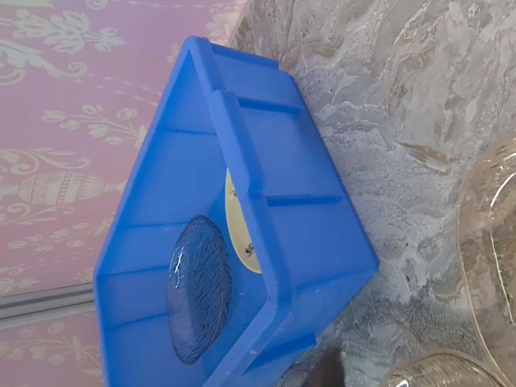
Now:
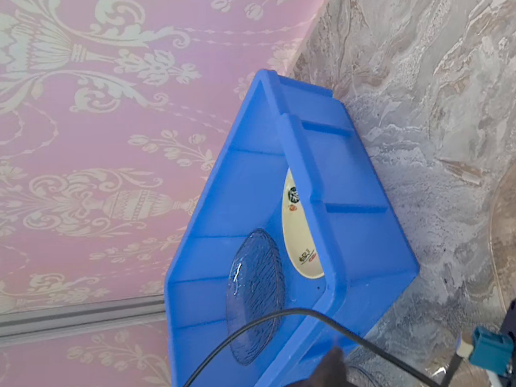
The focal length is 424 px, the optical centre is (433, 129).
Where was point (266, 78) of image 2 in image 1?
[195, 47]
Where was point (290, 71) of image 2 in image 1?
[232, 38]
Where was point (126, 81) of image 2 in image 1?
[30, 48]
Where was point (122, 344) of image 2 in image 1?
[56, 337]
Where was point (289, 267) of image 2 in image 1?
[235, 258]
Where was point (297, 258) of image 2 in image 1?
[243, 249]
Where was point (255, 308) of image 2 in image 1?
[199, 301]
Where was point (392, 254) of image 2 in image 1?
[347, 250]
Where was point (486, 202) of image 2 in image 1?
[454, 193]
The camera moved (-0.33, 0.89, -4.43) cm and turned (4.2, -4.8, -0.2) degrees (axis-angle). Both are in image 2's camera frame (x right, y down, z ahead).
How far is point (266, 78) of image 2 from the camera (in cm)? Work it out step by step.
Same point in image 1: (195, 47)
Lens distortion: small, but non-square pixels can throw off triangulation
Depth ≈ 41.2 cm
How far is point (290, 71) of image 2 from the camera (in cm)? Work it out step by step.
Same point in image 1: (232, 38)
Lens distortion: small, but non-square pixels can throw off triangulation
Depth ≈ 59.6 cm
